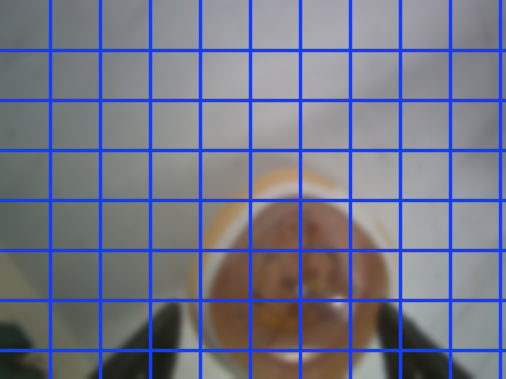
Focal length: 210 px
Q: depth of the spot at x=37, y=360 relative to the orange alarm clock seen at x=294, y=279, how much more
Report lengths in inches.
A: About 1.4 inches
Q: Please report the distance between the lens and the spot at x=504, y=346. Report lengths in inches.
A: About 5.0 inches
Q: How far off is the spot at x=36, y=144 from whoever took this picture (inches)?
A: About 5.3 inches
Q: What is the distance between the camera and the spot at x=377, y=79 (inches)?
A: About 5.2 inches
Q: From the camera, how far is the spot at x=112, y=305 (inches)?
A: About 5.2 inches
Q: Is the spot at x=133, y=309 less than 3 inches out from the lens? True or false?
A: False
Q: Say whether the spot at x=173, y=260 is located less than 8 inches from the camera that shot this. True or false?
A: True
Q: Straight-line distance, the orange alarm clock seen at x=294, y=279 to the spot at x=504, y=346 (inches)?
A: About 6.5 inches
